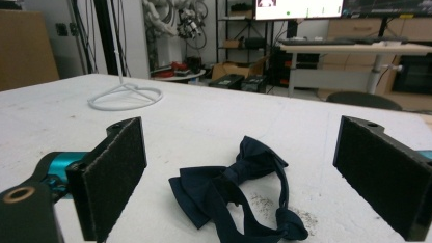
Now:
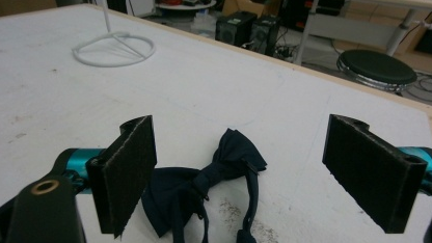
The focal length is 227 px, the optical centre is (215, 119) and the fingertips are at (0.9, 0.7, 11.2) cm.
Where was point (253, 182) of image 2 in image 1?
[282, 170]
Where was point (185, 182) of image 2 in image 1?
[215, 177]
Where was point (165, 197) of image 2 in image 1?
[199, 191]
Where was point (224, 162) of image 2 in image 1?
[249, 159]
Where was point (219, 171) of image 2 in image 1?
[246, 167]
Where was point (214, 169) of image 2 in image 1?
[241, 165]
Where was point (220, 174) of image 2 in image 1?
[247, 170]
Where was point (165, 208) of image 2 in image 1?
[200, 200]
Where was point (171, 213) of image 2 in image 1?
[208, 204]
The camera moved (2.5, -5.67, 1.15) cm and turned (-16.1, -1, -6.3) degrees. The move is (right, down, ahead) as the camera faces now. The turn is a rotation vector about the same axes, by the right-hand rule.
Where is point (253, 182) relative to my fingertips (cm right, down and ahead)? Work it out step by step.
In image 1: (282, 170)
Lens distortion: small
With the camera's turn undone = (282, 170) rotated by (16.1, 1, 6.3) degrees = (282, 113)
Shift in y = 113 - 182 = -69 px
Pixels from centre = 113 - 119 = -6 px
Depth = (focal length × move down - pixels from centre × move ahead) / shift = (227 × (-5.67) - (-6) × 1.15) / (-69) = (-1287.09 - (-6.9)) / (-69) = -1280.19 / (-69) = 18.6 cm
Right of the camera = (x - centre x) × depth / focal length = (253 - 215) × 18.6 / 227 = 3.1 cm
Down from the camera = (y - centre y) × depth / focal length = (182 - 119) × 18.6 / 227 = 5.2 cm
Offset = (right, down, depth) - fingertips = (3.1, 5.2, 18.6) - (0.9, 0.7, 11.2) = (2.2, 4.5, 7.4) cm
If I closed now, would that point be between the fingertips? no
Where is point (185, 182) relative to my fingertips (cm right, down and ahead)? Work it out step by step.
In image 1: (215, 177)
Lens distortion: small
With the camera's turn undone = (215, 177) rotated by (16.1, 1, 6.3) degrees = (216, 112)
Shift in y = 112 - 182 = -70 px
Pixels from centre = 112 - 119 = -7 px
Depth = (focal length × move down - pixels from centre × move ahead) / shift = (227 × (-5.67) - (-7) × 1.15) / (-70) = (-1287.09 - (-8.05)) / (-70) = -1279.04 / (-70) = 18.3 cm
Right of the camera = (x - centre x) × depth / focal length = (185 - 215) × 18.3 / 227 = -2.4 cm
Down from the camera = (y - centre y) × depth / focal length = (182 - 119) × 18.3 / 227 = 5.1 cm
Offset = (right, down, depth) - fingertips = (-2.4, 5.1, 18.3) - (0.9, 0.7, 11.2) = (-3.3, 4.4, 7.1) cm
If I closed now, would that point be between the fingertips? no
